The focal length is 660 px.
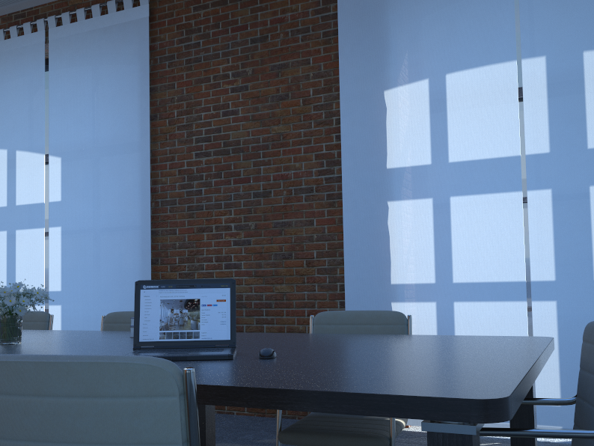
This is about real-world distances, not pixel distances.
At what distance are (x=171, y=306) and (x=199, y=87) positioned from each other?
3712mm

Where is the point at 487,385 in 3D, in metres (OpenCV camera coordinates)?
(0.45, 0.39, 1.58)

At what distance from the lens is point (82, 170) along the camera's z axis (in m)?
6.26

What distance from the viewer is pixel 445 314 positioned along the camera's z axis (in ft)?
15.7

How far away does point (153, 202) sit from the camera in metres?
5.99

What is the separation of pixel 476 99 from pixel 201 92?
238cm

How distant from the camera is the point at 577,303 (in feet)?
14.6

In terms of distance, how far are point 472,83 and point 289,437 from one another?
119 inches

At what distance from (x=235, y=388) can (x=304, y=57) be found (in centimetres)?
427

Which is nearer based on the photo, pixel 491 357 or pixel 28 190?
pixel 491 357

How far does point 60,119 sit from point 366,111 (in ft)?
10.2

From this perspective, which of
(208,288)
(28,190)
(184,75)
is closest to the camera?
(208,288)

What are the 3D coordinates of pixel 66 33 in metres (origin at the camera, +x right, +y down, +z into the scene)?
(-2.26, -1.85, 6.48)

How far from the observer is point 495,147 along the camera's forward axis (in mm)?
4745

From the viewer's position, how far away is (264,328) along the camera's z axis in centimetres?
544

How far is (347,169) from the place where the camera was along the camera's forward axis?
518cm

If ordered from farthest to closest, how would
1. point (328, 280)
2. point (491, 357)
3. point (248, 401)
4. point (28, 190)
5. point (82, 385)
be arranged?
point (28, 190) → point (328, 280) → point (491, 357) → point (248, 401) → point (82, 385)

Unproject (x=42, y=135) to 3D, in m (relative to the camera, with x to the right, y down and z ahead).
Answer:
(-2.52, -0.86, 6.51)

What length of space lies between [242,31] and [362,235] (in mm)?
2100

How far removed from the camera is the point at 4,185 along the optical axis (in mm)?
6668

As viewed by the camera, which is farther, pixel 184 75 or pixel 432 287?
pixel 184 75

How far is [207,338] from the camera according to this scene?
249cm
